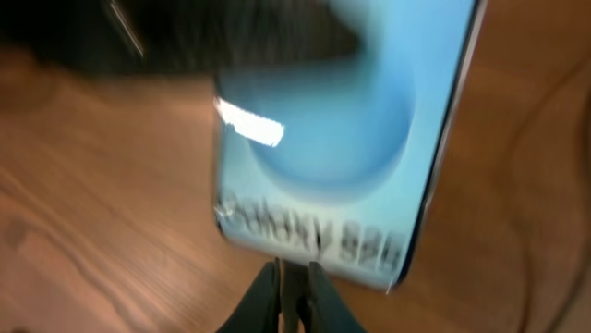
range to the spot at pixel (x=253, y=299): 2.7 inches
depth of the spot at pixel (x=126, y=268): 14.0 inches
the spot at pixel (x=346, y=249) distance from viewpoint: 3.5 inches
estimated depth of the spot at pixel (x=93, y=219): 15.2 inches
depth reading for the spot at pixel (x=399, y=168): 3.1 inches
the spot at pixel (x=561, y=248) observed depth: 9.6 inches
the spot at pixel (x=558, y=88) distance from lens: 10.4 inches
